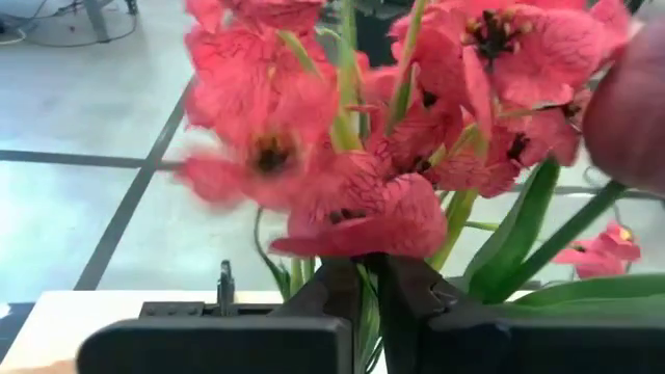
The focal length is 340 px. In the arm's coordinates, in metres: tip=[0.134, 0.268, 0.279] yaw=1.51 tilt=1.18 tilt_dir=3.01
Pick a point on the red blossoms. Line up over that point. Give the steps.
Red blossoms: at (353, 208)
Going straight down, the gripper lands at: (366, 249)
Error right in the image ≈ -0.008 m
Error up in the image ≈ -0.001 m
Image right, in the arm's axes = (cos(yaw), sin(yaw)) = (cos(1.51), sin(1.51)) = (0.061, 0.998)
Image up, in the arm's axes = (-sin(yaw), cos(yaw)) = (-0.998, 0.061)
Move = error right × image right + error up × image up = -0.008 × (0.061, 0.998) + (-0.001) × (-0.998, 0.061) = (0.001, -0.008) m
Target = tip + move = (0.134, 0.268) + (0.001, -0.008) = (0.135, 0.260) m
Length of the move = √(0.001² + (-0.008)²) = 0.008 m
Lined up already (within 0.02 m)? 0.008 < 0.02, so yes
